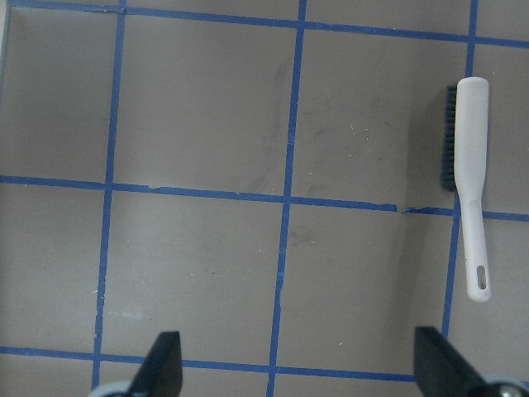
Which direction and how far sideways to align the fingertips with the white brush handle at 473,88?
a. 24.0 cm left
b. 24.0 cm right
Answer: b
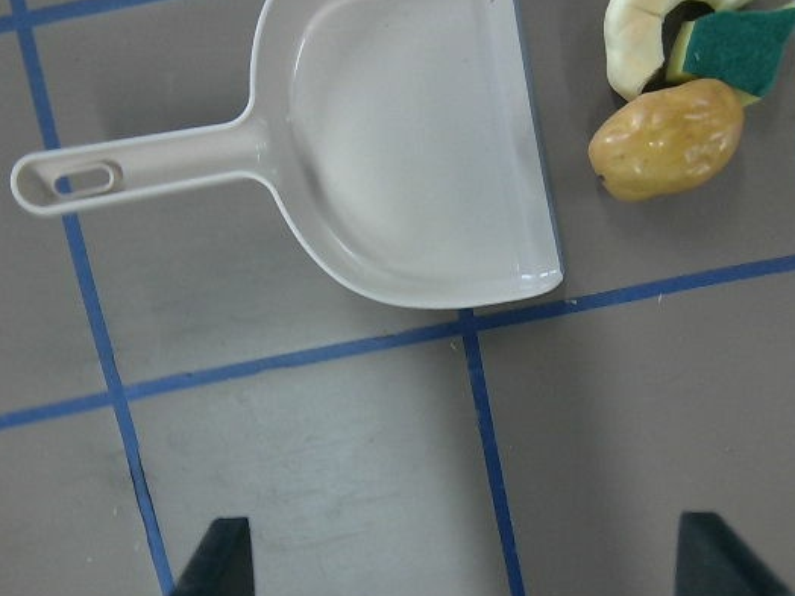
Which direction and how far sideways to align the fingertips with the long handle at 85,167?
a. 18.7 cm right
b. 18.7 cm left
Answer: b
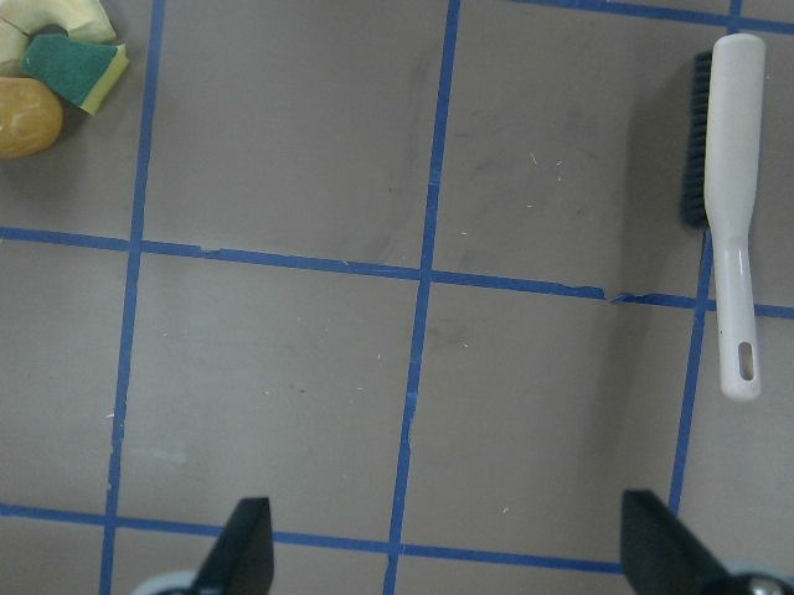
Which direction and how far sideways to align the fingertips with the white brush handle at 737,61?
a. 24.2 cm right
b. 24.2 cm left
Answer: a
